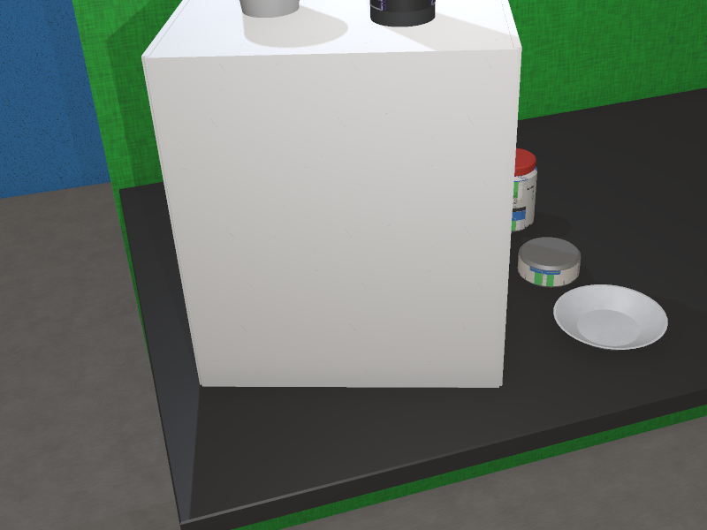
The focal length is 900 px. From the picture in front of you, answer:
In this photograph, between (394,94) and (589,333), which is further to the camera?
(589,333)

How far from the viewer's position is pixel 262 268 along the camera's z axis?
3.254 ft

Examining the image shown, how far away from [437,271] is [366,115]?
0.651 ft

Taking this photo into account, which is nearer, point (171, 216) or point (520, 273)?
point (171, 216)

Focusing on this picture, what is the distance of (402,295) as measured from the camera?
1.001 meters

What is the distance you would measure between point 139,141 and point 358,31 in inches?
27.75

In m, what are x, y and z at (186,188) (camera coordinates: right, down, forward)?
(-0.175, -0.080, 0.943)

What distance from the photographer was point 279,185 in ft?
3.066

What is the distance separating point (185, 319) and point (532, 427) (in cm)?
48.6

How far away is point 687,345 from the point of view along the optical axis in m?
1.115

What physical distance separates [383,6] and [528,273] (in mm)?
476

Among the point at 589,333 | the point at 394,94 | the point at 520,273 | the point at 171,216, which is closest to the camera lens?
the point at 394,94

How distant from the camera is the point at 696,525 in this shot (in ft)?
6.713

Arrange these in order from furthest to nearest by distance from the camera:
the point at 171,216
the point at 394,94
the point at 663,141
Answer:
the point at 663,141
the point at 171,216
the point at 394,94

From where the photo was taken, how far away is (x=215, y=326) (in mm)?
1040

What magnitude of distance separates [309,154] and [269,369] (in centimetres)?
29.0

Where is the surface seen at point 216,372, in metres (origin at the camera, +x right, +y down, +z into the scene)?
(-0.165, 0.129, 1.077)

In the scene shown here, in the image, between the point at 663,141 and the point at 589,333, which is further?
the point at 663,141

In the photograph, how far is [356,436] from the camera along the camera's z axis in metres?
1.006

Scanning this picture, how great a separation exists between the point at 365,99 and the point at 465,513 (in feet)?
4.782

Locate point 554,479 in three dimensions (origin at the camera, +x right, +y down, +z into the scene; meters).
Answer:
(0.489, 0.521, 2.182)

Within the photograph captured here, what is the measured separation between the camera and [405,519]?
2.097 meters

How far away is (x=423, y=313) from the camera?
3.321ft
